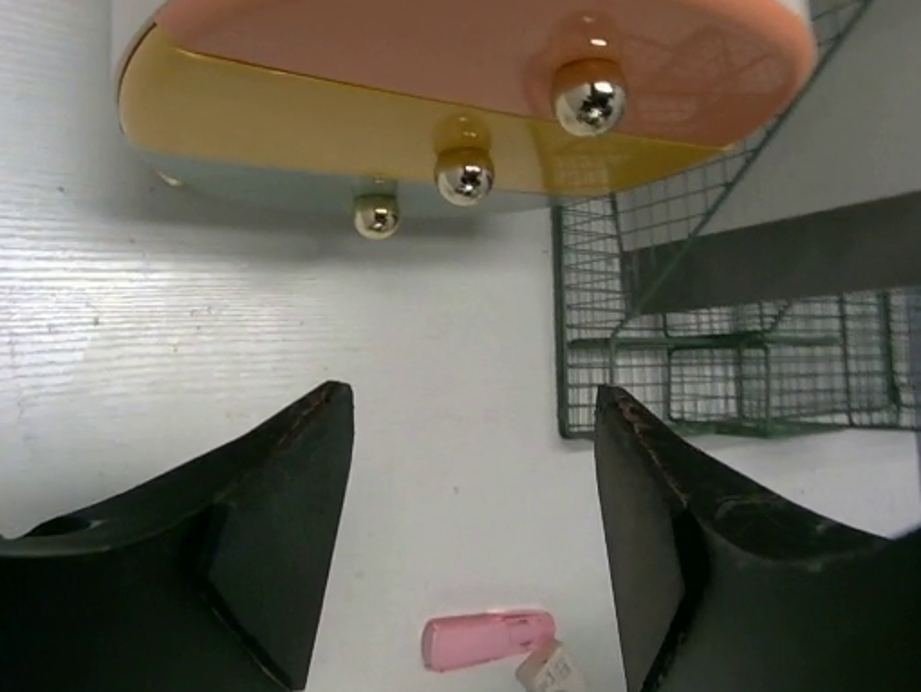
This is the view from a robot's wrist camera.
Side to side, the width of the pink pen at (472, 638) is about 3 cm.
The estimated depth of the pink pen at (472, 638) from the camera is 40 cm.
